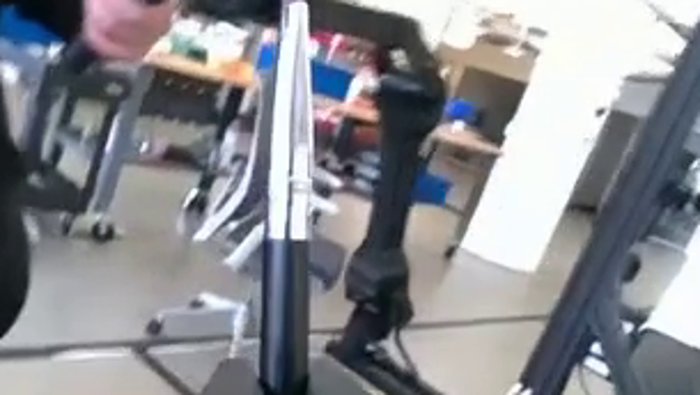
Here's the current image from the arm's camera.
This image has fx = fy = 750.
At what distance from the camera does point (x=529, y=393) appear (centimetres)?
87.0 centimetres.
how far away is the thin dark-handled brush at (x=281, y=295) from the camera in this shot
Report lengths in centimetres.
9.7 centimetres.
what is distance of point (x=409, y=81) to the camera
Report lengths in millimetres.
925 millimetres.
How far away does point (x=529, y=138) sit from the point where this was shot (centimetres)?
577.7 centimetres.
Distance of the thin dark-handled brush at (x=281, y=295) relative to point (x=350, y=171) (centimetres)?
525.1 centimetres.
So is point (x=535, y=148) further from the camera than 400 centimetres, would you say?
Yes.
